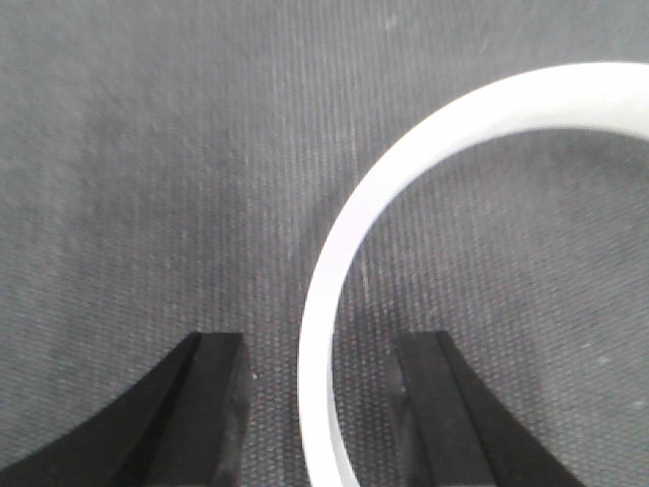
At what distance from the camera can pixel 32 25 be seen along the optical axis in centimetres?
16.5

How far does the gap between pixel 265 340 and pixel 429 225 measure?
5.6cm

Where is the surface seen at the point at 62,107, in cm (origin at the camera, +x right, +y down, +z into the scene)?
(-8.2, -3.8, 16.3)

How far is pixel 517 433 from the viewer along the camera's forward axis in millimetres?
78

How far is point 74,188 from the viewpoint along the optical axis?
15.9 centimetres

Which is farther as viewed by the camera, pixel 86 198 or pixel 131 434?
pixel 86 198

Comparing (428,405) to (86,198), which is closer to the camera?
(428,405)

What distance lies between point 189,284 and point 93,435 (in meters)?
0.07

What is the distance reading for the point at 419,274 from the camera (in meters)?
0.14

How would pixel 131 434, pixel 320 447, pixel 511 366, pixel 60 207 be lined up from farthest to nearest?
pixel 60 207
pixel 511 366
pixel 320 447
pixel 131 434

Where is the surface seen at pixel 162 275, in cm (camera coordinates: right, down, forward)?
(-4.5, 1.5, 15.0)

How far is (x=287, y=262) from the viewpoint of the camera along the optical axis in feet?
0.46

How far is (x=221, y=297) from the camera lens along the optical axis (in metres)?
0.14

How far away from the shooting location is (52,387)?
0.14 meters

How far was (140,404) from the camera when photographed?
81 millimetres

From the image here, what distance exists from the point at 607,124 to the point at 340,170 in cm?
7.6

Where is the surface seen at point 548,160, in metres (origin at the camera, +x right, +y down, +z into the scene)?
(0.068, -0.019, 0.145)

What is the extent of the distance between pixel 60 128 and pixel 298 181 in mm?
81

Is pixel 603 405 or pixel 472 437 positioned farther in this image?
pixel 603 405

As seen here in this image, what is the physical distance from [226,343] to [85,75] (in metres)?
0.11

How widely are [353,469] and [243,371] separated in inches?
1.73

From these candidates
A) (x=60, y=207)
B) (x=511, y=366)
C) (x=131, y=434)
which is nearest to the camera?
(x=131, y=434)

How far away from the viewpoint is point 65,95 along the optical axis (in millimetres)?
163
